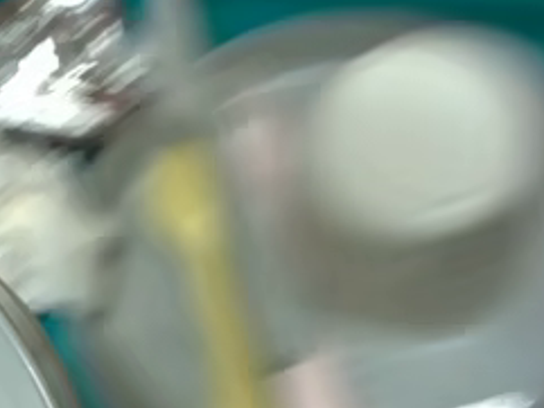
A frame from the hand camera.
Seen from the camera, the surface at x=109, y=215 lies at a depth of 27.5cm.
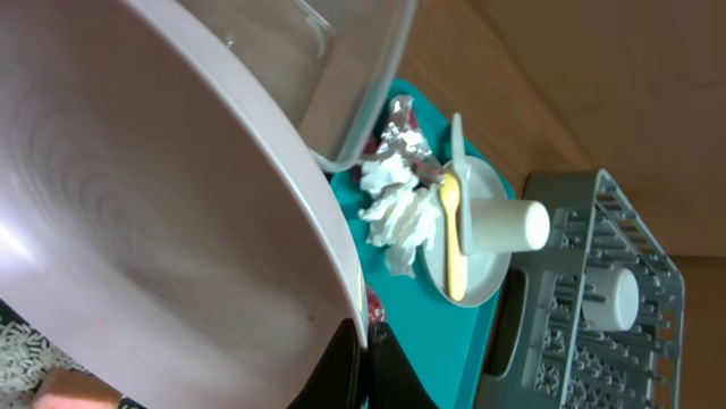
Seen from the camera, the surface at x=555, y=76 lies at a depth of 59.4cm.
